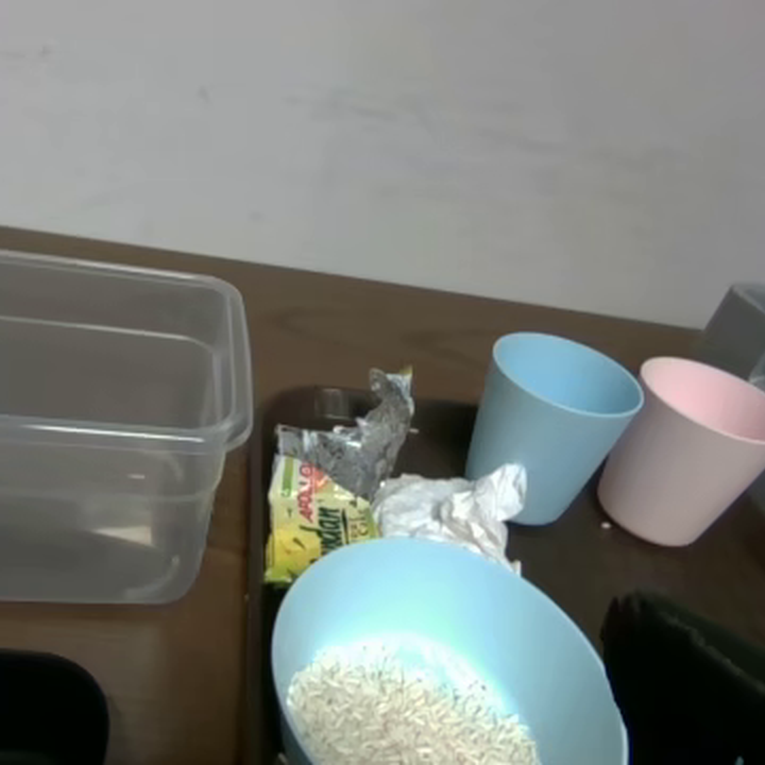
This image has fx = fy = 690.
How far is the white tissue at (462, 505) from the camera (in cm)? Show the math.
Physical size ~ 6.7 cm
Edge pixels: (378, 489), (514, 515)
Apparent size = sqrt((514 - 378)**2 + (515 - 489)**2) = 138 px
Depth = focal length * physical size / apparent size = 690 * 6.7 / 138 = 33.5 cm
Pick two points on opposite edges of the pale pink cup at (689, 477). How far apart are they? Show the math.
Physical size ~ 9.9 cm
Edge pixels: (665, 544), (728, 375)
Apparent size = sqrt((728 - 665)**2 + (544 - 375)**2) = 180 px
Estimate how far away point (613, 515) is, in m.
0.382
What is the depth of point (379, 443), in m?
0.363
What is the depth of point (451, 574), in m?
0.274
